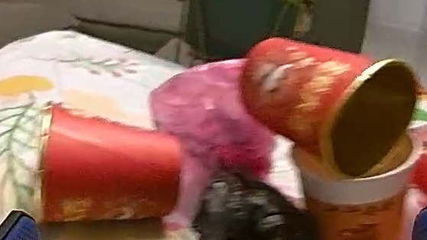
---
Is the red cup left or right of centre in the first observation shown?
Right.
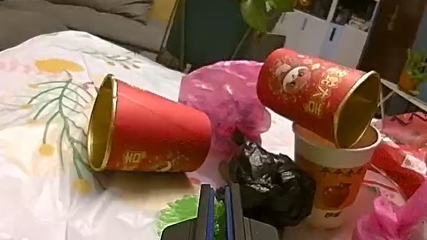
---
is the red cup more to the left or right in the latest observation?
Left.
